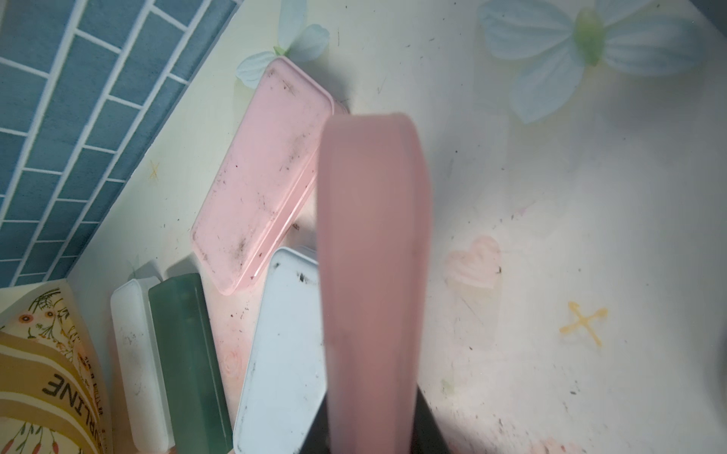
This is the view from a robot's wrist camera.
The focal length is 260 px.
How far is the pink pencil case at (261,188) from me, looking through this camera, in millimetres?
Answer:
222 millimetres.
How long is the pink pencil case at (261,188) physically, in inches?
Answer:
7.9 inches.
